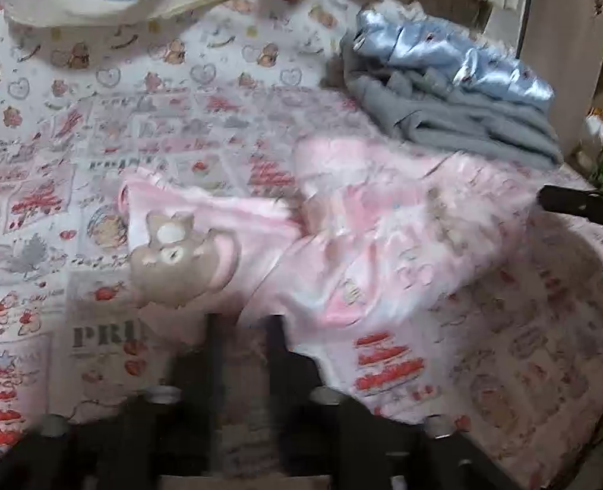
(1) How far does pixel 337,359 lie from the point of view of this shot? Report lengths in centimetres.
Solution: 15.6
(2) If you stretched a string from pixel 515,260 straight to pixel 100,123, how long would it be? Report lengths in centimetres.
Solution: 38.7
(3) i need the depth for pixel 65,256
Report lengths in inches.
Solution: 6.6
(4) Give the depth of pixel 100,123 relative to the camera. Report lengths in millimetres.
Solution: 303
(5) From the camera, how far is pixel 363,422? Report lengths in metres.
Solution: 0.074
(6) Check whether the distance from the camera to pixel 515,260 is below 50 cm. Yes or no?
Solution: yes
